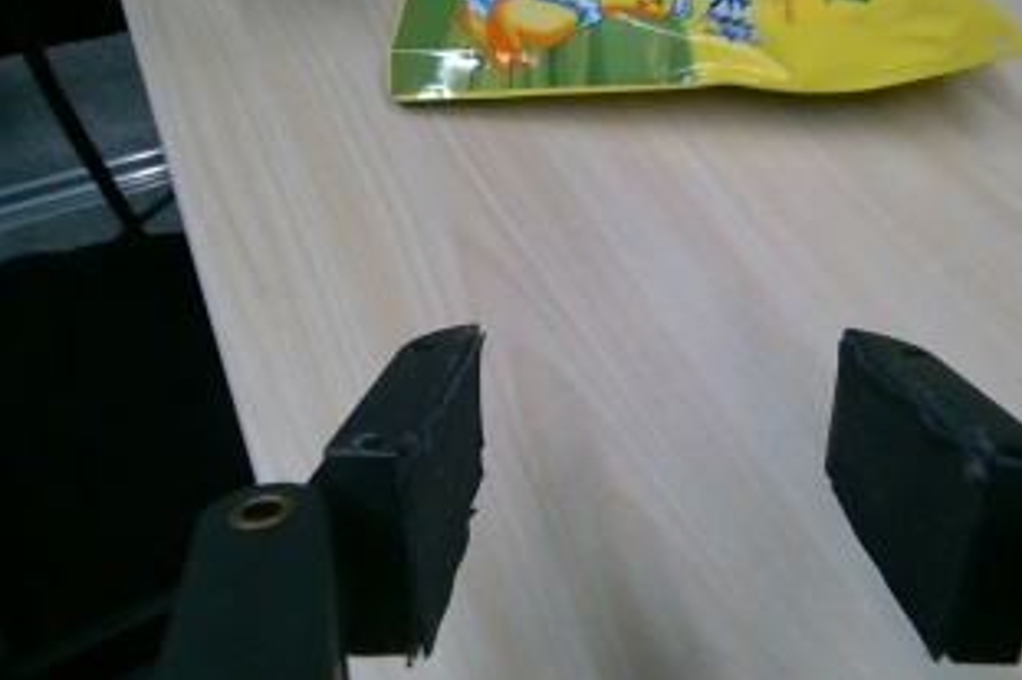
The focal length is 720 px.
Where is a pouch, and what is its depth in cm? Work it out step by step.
Pixel: (698, 14)
Endpoints: (399, 18), (1010, 18)
Size in pixels = 1010 - 399 = 611 px
Actual size: about 20.7 cm
Depth = focal length * actual size / size in pixels = 720 * 20.7 / 611 = 24.4 cm
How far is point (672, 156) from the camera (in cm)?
22.7
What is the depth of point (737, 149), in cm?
22.9
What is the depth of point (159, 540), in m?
0.24
